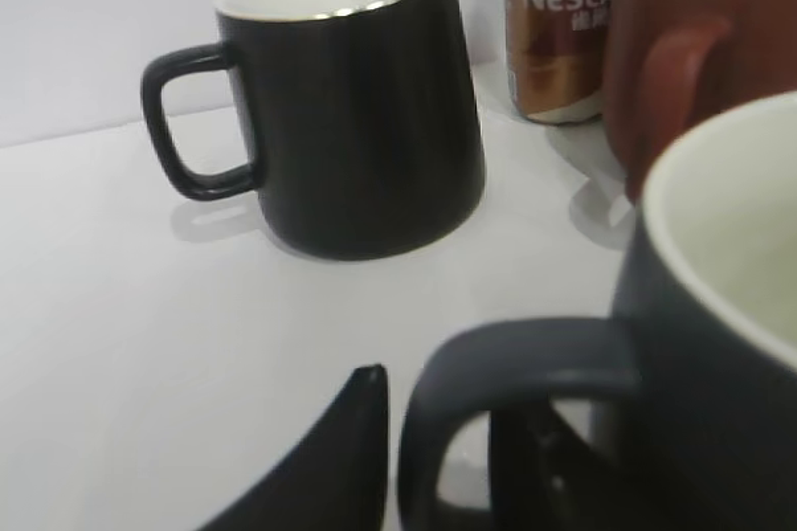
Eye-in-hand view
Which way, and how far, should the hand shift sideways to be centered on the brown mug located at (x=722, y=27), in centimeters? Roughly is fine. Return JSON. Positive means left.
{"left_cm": -8}
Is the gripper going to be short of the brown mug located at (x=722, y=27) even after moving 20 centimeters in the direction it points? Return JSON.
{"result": false}
